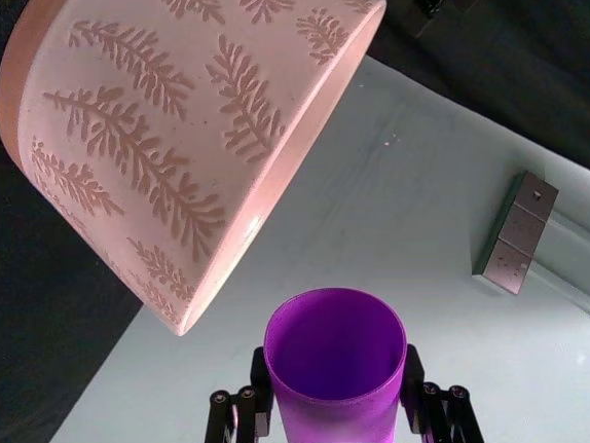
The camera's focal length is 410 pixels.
| shallower of the spot at column 374, row 134 and the cup near column 336, row 368 | cup near column 336, row 368 |
| shallower of the spot at column 451, row 167 and the spot at column 164, row 370 | spot at column 164, row 370 |
| viewer distance to the spot at column 467, row 284 (millimeters) | 826 |
| depth to the spot at column 304, row 252 (millimeters) | 793 |
| the cup near column 336, row 368 to the spot at column 374, row 134 dist (millimeters) | 753 |
| camera depth of the spot at column 438, row 236 (millimeters) | 837 |
| camera range to the spot at column 493, row 62 (millimeters) | 798 |
